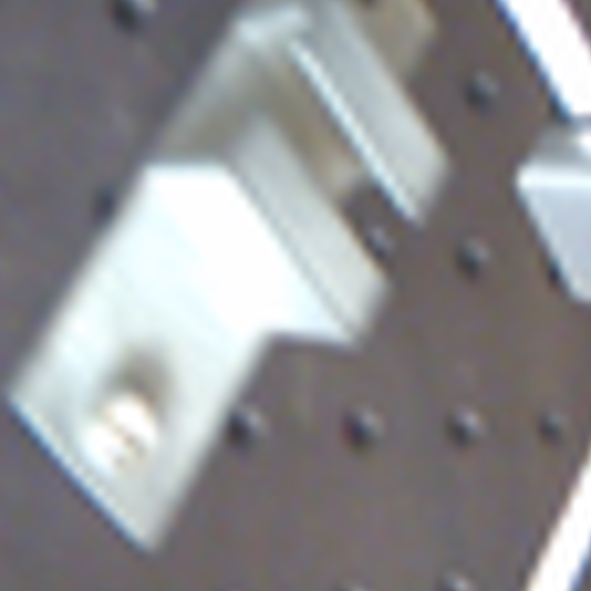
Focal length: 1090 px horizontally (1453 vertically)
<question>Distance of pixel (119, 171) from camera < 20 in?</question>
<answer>Yes</answer>
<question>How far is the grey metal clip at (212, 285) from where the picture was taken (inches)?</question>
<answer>7.0 in</answer>
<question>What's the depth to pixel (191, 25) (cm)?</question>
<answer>17.8 cm</answer>
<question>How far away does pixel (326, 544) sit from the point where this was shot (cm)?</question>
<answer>19.6 cm</answer>
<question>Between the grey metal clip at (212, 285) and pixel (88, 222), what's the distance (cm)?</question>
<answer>2.2 cm</answer>
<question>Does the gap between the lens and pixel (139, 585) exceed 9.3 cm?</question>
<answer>Yes</answer>
